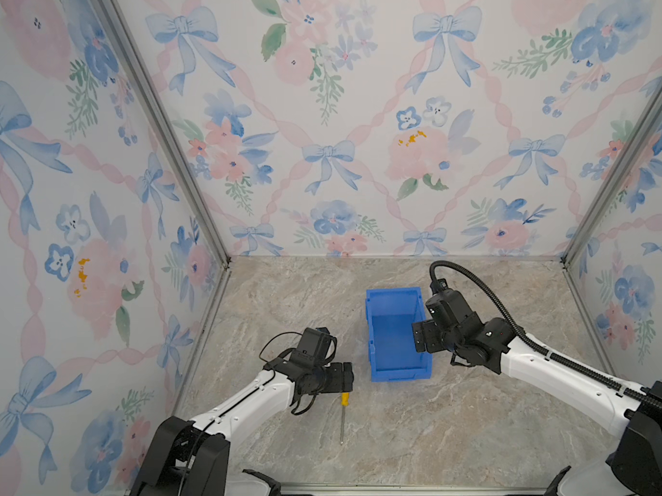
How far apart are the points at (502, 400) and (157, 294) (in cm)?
90.5
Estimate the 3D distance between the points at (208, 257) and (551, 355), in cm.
105.5
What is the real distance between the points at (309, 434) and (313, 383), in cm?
24.5
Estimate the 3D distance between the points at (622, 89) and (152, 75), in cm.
108.7
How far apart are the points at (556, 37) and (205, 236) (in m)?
1.063
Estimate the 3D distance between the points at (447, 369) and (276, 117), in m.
0.785
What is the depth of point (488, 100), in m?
0.868
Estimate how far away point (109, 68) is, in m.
0.737
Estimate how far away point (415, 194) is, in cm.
107.5
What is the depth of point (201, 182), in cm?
103.1
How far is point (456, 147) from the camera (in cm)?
95.7
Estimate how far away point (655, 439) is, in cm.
42.3
